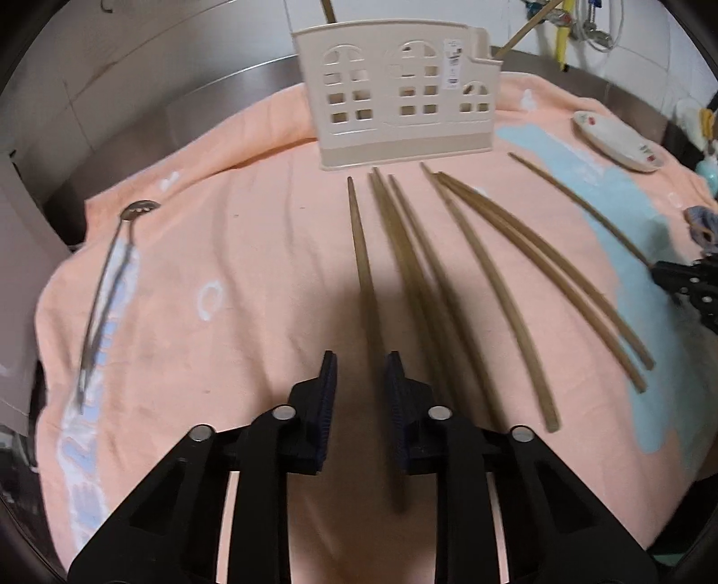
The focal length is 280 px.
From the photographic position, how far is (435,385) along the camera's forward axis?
0.405 feet

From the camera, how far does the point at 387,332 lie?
0.470 ft

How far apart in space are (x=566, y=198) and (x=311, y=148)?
275 millimetres

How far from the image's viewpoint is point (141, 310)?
172 millimetres

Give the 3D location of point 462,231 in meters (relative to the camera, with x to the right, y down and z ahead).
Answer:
(0.070, -0.041, 0.181)

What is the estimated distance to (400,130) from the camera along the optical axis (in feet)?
0.729

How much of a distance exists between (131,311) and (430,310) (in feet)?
0.766

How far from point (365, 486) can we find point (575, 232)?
0.231 meters

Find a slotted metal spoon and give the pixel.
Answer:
(105, 297)

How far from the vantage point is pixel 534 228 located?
178 millimetres

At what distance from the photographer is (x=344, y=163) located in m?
0.246

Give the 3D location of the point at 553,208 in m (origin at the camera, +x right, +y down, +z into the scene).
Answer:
(0.168, -0.071, 0.191)

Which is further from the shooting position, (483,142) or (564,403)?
(483,142)

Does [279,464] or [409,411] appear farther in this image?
[409,411]

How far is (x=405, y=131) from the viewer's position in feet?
0.735

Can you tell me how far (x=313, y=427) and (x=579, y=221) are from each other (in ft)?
0.817

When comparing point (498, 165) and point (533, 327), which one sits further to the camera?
point (498, 165)

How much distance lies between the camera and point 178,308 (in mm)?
167
